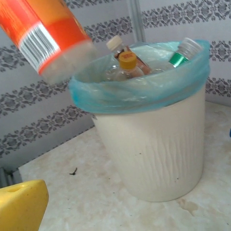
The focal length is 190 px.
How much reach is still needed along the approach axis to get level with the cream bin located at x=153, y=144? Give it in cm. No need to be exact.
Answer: Looks like 21 cm.
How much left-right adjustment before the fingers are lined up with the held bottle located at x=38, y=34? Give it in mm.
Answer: 79 mm left.
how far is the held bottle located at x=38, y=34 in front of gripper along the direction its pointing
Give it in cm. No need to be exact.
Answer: Roughly 9 cm ahead of the tips.
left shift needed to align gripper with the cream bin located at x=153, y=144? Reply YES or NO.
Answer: NO
